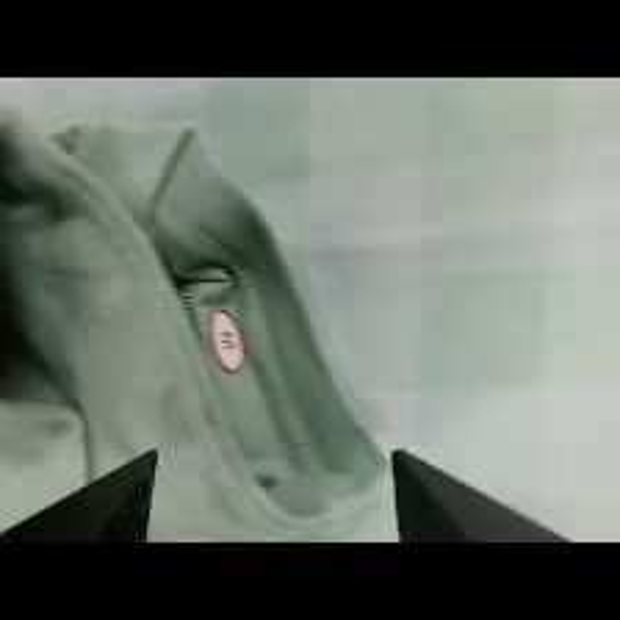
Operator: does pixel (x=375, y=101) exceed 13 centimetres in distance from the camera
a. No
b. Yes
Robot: b
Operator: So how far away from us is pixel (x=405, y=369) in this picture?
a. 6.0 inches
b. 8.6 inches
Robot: b
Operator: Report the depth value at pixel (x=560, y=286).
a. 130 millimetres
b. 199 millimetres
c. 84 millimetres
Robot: b
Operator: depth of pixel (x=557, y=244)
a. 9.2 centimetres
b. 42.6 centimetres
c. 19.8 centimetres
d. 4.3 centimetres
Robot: c
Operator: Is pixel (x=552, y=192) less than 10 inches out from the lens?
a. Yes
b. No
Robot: a
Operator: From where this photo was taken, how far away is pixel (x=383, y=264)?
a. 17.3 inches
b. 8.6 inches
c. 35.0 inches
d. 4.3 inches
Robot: b
